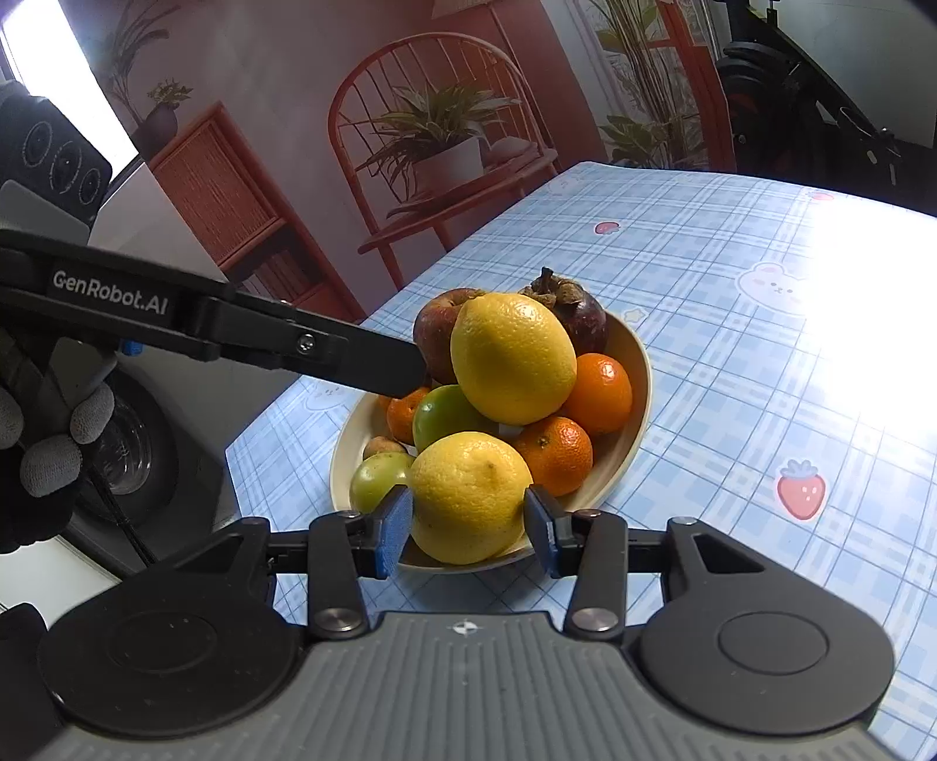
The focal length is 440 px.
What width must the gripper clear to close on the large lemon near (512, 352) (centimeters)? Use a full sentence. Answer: Measured across, the large lemon near (512, 352) comes to 5.2 cm.
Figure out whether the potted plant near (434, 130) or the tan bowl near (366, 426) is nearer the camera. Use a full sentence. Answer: Of the tan bowl near (366, 426) and the potted plant near (434, 130), the camera is closer to the tan bowl.
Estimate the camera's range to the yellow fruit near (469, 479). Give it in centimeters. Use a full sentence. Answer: The picture puts the yellow fruit near (469, 479) at a depth of 12.9 cm.
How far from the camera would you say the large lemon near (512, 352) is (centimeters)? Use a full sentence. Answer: In this image, the depth of the large lemon near (512, 352) is roughly 17.9 cm.
